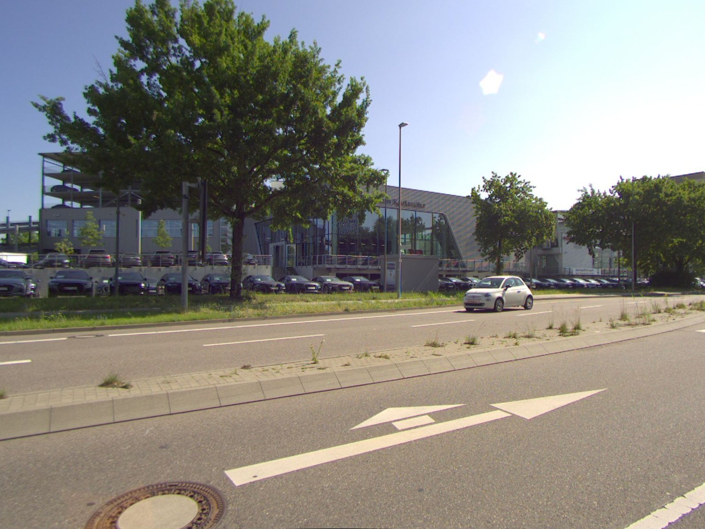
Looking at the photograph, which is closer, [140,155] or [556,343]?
[556,343]

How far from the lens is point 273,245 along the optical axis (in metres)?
60.0

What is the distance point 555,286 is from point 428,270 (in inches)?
521

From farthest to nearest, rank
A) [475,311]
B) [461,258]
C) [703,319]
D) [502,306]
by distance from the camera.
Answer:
[461,258], [502,306], [475,311], [703,319]

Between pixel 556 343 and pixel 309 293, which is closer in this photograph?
pixel 556 343

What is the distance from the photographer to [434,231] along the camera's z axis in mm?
78564

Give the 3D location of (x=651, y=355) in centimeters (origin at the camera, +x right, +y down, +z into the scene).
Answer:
(521, 153, 769)

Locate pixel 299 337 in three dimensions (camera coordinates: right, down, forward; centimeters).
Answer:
(-117, 154, 943)

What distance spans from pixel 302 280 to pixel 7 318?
655 inches

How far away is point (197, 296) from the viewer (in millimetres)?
21207

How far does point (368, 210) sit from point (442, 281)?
13847 millimetres

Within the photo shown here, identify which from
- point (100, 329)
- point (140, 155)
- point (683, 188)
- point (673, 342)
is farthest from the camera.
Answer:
point (683, 188)

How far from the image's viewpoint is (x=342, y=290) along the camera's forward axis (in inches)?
1059

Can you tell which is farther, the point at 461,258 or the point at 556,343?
the point at 461,258

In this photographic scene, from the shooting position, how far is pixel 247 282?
73.9 feet

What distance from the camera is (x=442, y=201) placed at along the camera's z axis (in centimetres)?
5560

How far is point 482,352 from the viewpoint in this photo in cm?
707

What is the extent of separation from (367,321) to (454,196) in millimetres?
46566

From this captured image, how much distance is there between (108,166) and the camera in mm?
16941

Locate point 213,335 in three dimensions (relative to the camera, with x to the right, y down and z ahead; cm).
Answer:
(-328, 160, 1014)

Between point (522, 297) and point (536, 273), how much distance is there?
5738cm

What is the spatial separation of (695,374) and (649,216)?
41.5 metres

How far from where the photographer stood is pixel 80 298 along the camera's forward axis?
727 inches
